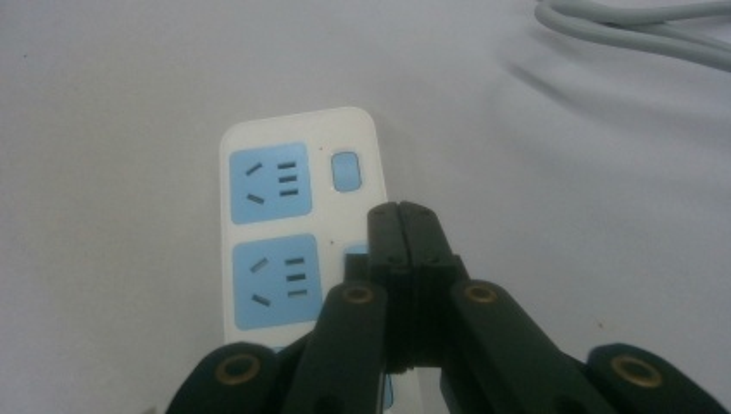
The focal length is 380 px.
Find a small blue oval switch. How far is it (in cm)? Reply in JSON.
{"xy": [345, 168], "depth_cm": 16.1}
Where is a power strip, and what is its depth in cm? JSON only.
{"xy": [302, 187], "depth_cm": 15.8}
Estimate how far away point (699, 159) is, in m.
0.188
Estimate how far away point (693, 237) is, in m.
0.176
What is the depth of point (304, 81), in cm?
20.8
